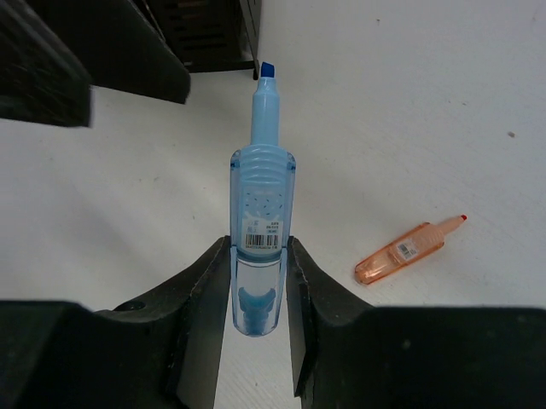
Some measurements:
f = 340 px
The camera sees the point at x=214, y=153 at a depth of 373 mm.
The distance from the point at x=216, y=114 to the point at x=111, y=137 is 131 mm.
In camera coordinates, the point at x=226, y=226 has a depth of 341 mm.
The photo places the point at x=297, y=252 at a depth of 125 mm.
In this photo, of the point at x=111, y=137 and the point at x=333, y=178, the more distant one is the point at x=111, y=137.
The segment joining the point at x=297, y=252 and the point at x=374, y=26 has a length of 391 mm.
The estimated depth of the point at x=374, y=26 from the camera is 409 mm.
